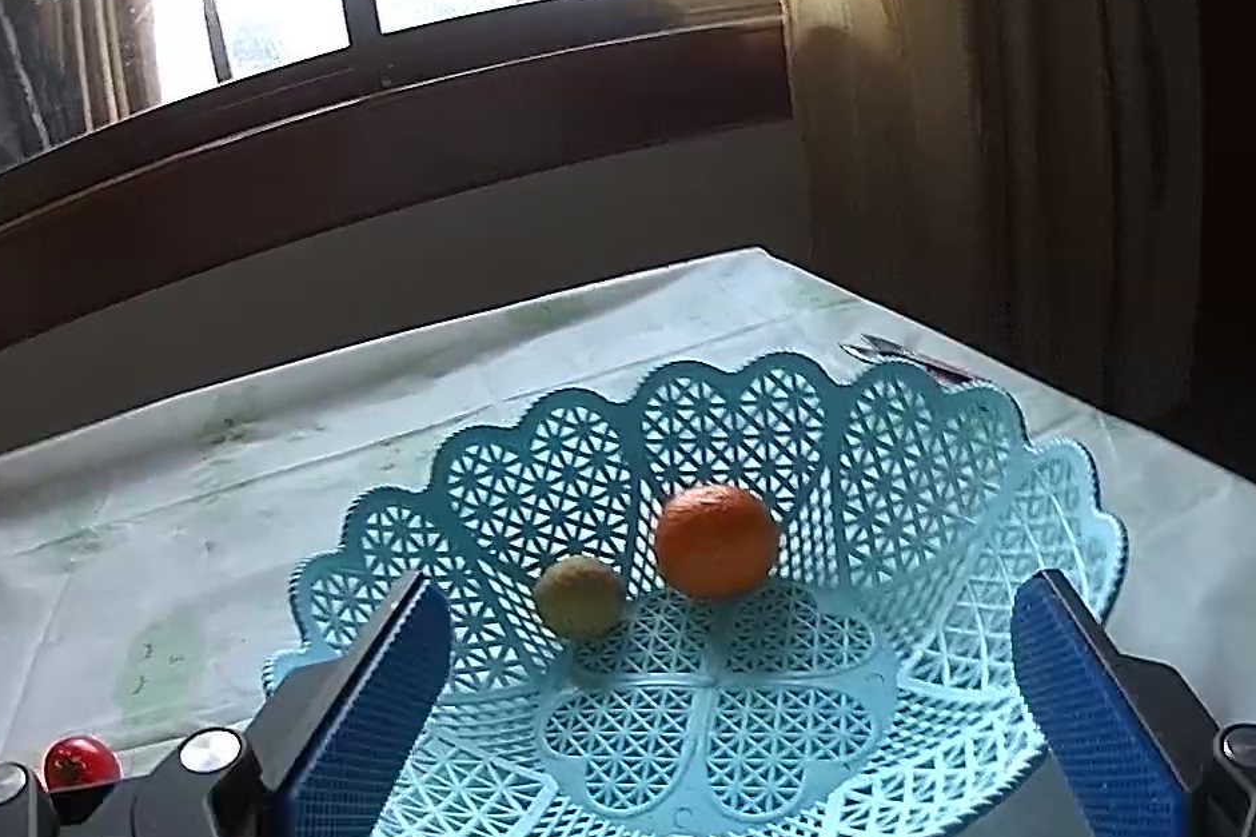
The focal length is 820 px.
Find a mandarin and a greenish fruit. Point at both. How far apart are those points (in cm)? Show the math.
Mandarin: at (717, 542), depth ≈ 24.4 cm
Greenish fruit: at (581, 596), depth ≈ 23.9 cm
Offset across the image ≈ 4.4 cm
Depth offset = 24.4 - 23.9 = 0.5 cm
Total distance = √(offset across the image² + depth offset²) = √(4.4² + 0.5²) = 4.4 cm
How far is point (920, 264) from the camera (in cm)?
87.5
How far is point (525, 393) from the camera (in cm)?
43.2
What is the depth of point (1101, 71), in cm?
82.4
